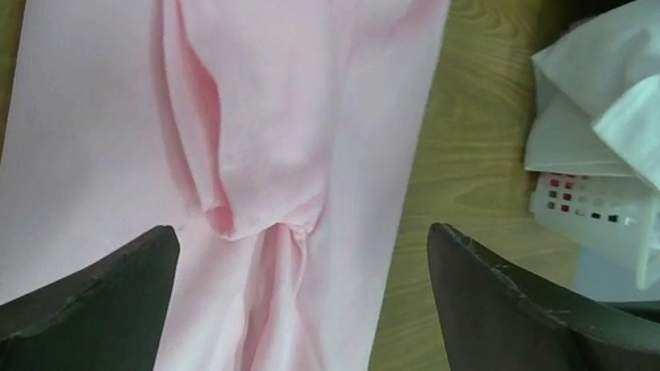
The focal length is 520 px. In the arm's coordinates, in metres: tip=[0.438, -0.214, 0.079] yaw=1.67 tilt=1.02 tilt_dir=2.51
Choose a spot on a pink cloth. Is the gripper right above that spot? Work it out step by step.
Pink cloth: at (235, 15)
Where the gripper would land: (180, 196)
Error right in the picture ≈ 0.025 m
Error up in the picture ≈ 0.065 m
Picture right, in the arm's axes = (cos(yaw), sin(yaw)) = (cos(1.67), sin(1.67)) = (-0.099, 0.995)
Picture up, in the arm's axes = (-sin(yaw), cos(yaw)) = (-0.995, -0.099)
Move = error right · picture right + error up · picture up = 0.025 · (-0.099, 0.995) + 0.065 · (-0.995, -0.099) = (-0.067, 0.018) m
New position = tip + move = (0.438, -0.214) + (-0.067, 0.018) = (0.371, -0.196) m
Length of the move = √((-0.067)² + 0.018²) = 0.069 m
Lined up (within 0.02 m)? 0.069 ≥ 0.02, so no
